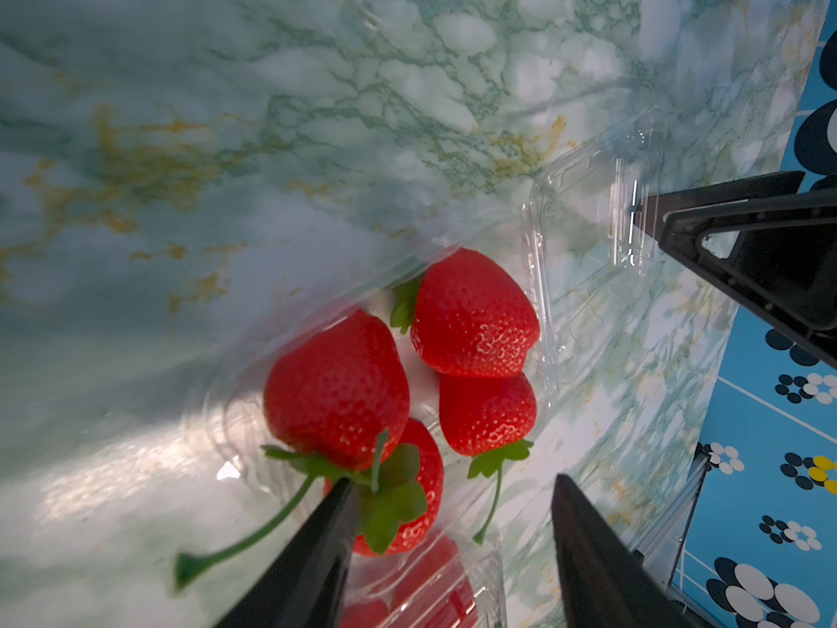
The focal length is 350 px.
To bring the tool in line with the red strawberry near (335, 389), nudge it left.
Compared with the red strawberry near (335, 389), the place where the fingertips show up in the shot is lower.
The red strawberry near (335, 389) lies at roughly 9.6 cm from the camera.
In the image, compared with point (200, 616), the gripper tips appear higher.
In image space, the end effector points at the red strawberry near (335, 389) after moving up.
